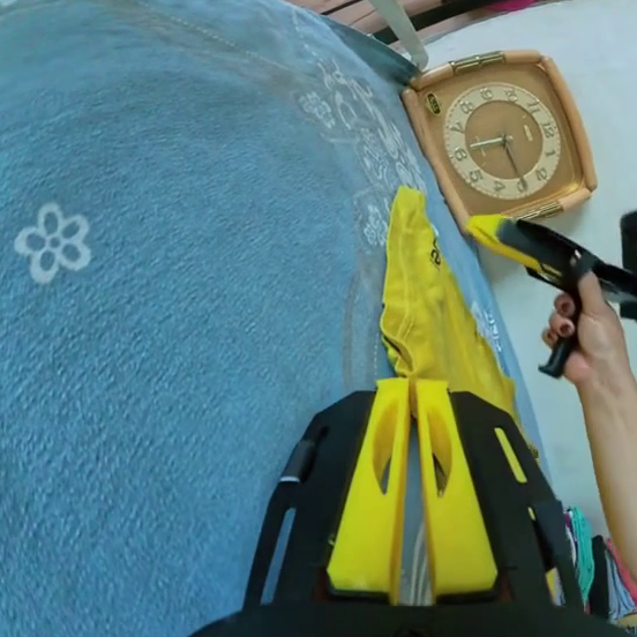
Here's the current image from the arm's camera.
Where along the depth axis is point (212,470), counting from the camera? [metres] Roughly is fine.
Depth: 0.08 metres.
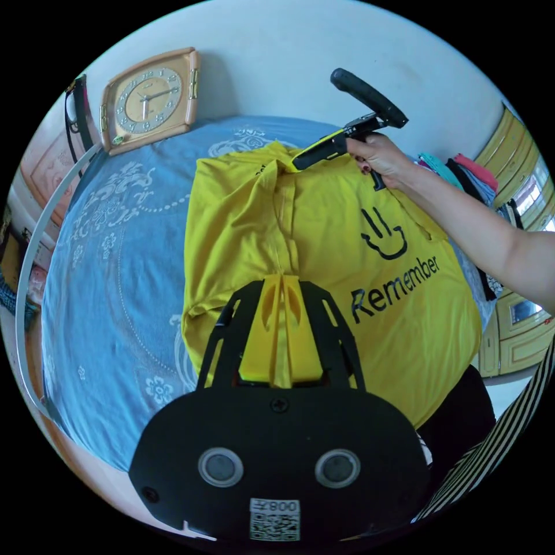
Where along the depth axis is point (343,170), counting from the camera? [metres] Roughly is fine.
Depth: 0.38 metres.
